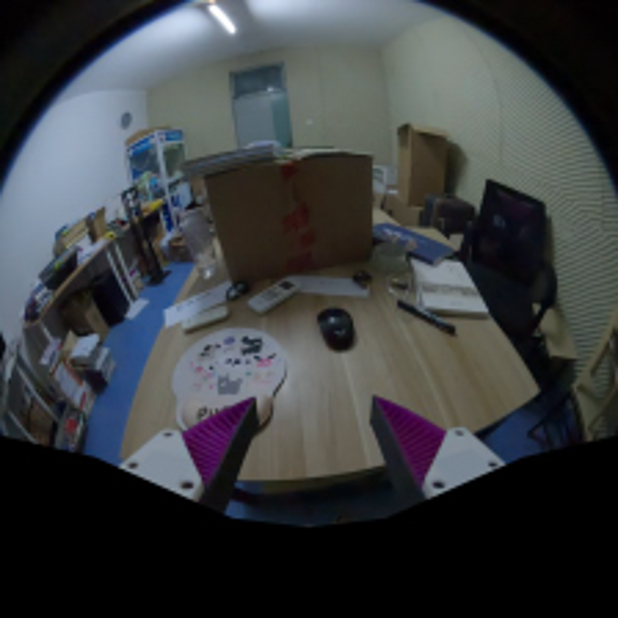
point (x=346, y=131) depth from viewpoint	292.2 centimeters
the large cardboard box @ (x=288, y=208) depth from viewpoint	55.3 centimeters
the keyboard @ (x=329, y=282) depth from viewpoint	62.1 centimeters
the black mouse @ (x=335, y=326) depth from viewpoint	45.0 centimeters
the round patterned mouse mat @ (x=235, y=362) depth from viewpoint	43.3 centimeters
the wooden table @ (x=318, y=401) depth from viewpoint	36.0 centimeters
